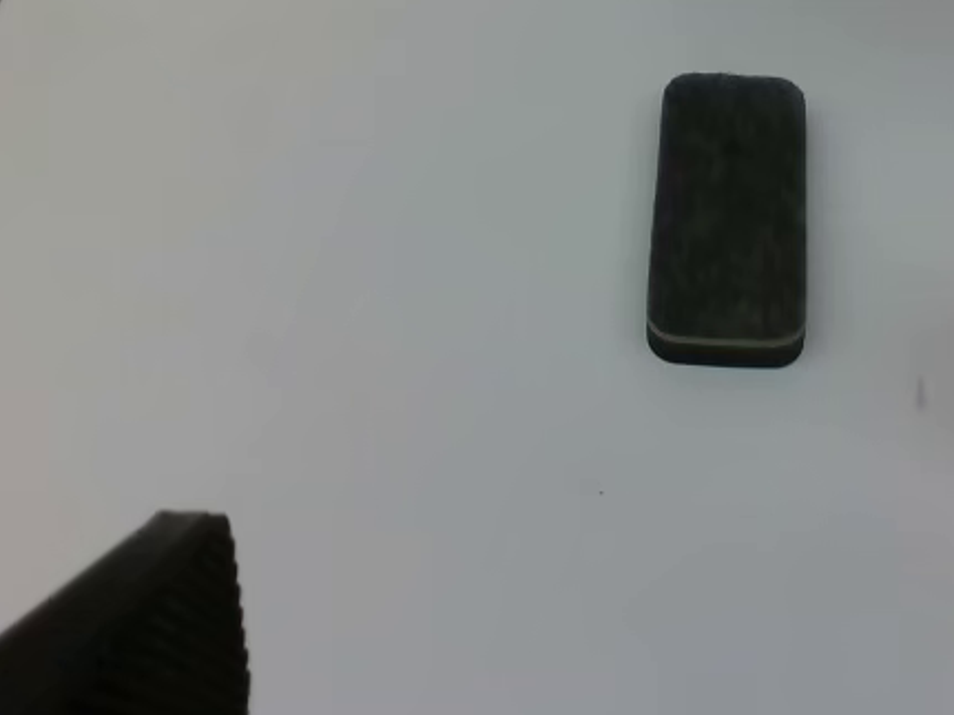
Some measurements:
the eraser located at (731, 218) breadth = 4.3 cm
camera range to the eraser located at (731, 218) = 37.8 cm
